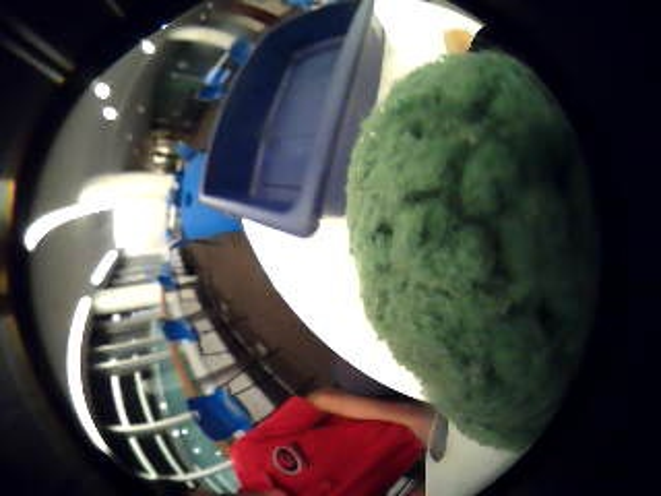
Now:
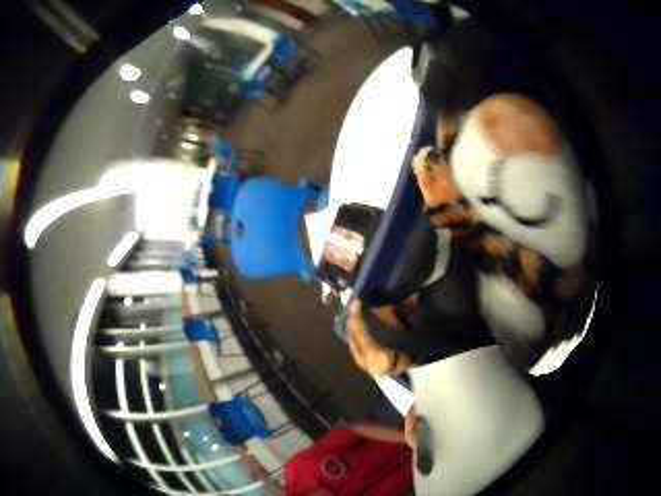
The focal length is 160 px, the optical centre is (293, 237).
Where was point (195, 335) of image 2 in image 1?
[175, 335]
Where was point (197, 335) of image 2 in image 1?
[177, 335]
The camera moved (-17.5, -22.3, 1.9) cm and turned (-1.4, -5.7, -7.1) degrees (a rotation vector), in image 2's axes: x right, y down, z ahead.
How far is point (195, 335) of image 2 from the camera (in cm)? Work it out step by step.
Match in image 1: (175, 335)
Lens distortion: too large to triangulate
Depth by eye ≈ 149.0 cm
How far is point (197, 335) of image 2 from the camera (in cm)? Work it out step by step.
Match in image 1: (177, 335)
Lens distortion: too large to triangulate
Depth by eye ≈ 150.5 cm
